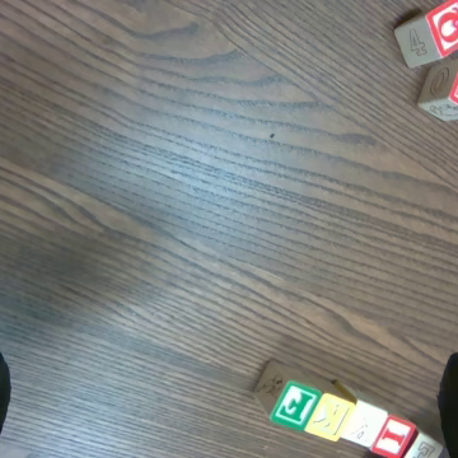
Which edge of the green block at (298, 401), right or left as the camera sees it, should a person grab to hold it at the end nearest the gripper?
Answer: left
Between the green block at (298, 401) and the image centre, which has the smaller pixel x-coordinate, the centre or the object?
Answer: the centre
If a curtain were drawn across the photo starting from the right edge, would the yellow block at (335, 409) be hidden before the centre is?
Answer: yes
